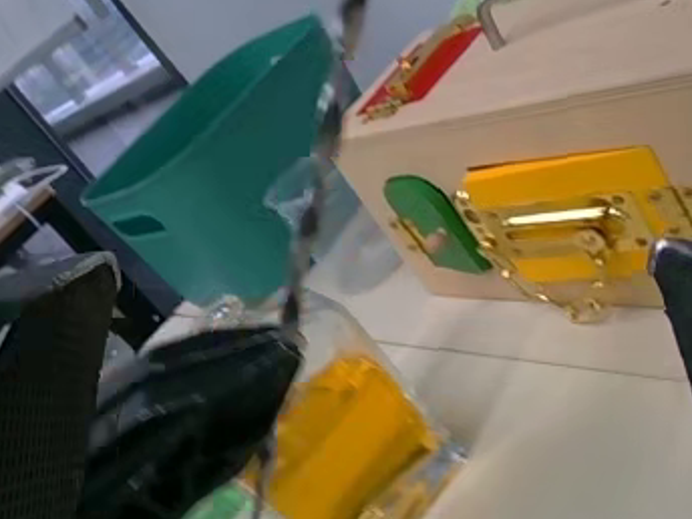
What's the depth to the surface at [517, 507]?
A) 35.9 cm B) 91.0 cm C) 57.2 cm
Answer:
A
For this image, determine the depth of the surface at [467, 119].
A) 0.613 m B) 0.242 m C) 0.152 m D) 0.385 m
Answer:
D
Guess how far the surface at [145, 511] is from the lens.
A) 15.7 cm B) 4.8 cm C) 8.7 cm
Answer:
A
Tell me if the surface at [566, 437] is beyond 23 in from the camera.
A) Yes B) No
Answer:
B
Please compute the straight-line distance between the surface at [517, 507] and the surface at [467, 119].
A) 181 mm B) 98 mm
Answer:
A
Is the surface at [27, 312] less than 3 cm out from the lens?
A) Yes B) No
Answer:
B
